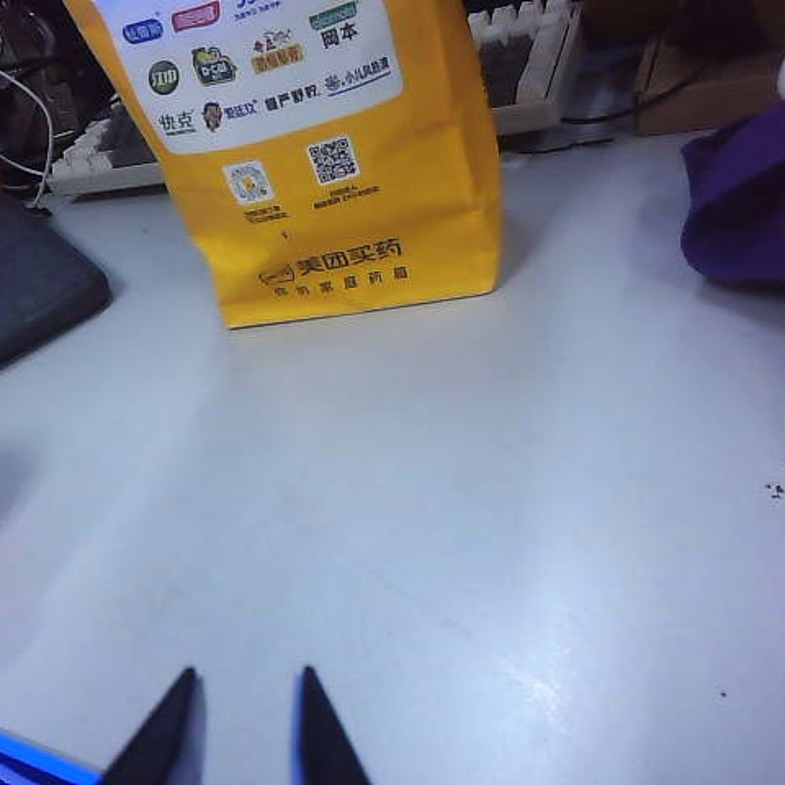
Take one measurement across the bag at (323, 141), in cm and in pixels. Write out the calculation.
Physical size ≈ 15.7 cm
Endpoints: (161, 162), (491, 121)
Size in pixels = sqrt((491 - 161)^2 + (162 - 121)^2) = 333 px
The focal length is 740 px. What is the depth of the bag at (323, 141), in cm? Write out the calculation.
Depth = focal length * physical size / size in pixels = 740 * 15.7 / 333 = 34.9 cm
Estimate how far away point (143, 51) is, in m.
0.313
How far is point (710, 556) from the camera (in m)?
0.233
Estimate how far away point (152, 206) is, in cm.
63.0
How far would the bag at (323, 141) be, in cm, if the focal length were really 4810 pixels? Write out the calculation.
Depth = focal length * physical size / size in pixels = 4810 * 15.7 / 333 = 226.8 cm
